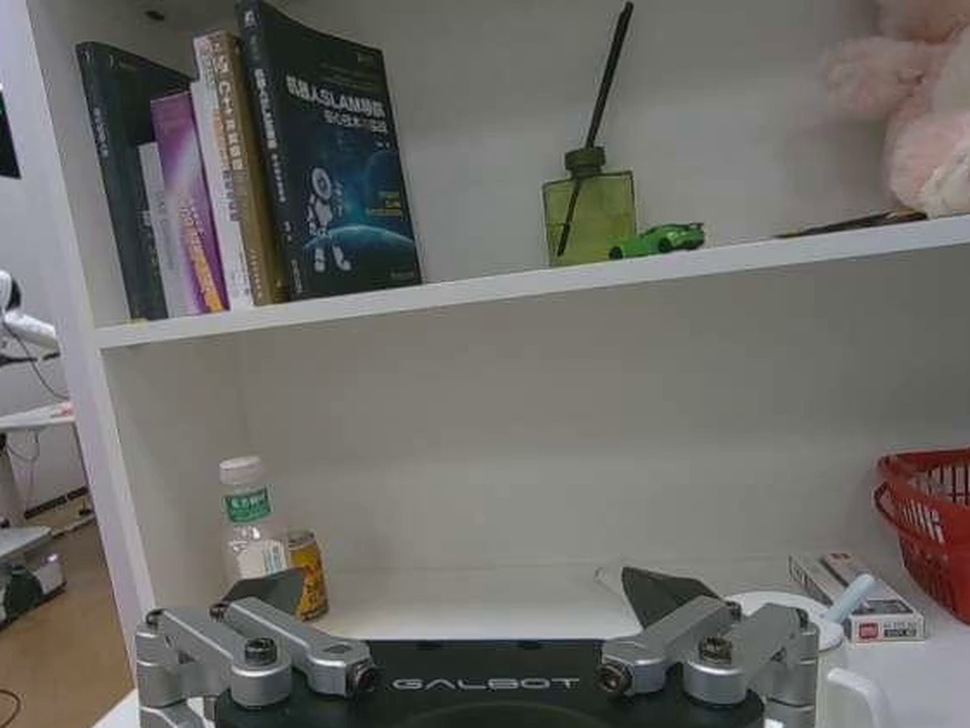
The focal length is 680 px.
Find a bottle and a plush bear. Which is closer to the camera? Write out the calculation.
Bottle: pixel (256, 540), depth ≈ 64.9 cm
Plush bear: pixel (913, 76), depth ≈ 56.0 cm
Depths: 56.0 < 64.9
Closer: plush bear
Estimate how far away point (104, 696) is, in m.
1.957
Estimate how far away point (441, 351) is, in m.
0.794
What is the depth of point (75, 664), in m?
2.330
